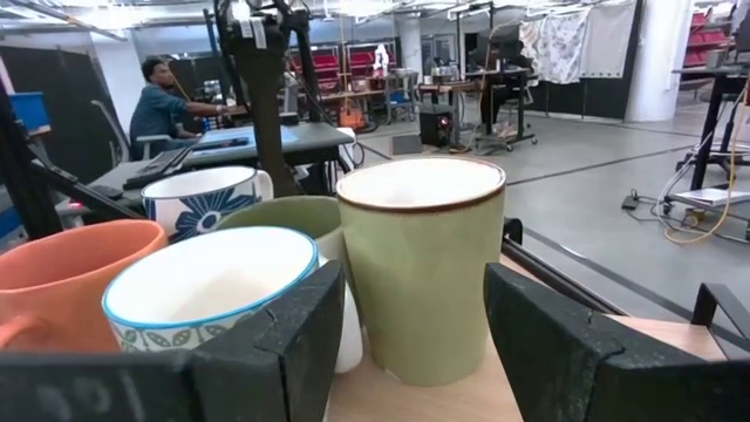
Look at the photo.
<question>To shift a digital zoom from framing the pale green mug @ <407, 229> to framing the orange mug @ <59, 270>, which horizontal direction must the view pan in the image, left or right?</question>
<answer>left</answer>
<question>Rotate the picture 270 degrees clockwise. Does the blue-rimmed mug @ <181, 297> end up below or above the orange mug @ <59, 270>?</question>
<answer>above</answer>
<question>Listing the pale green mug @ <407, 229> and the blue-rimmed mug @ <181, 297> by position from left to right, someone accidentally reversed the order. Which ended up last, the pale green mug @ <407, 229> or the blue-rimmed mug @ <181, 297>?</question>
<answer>the blue-rimmed mug</answer>
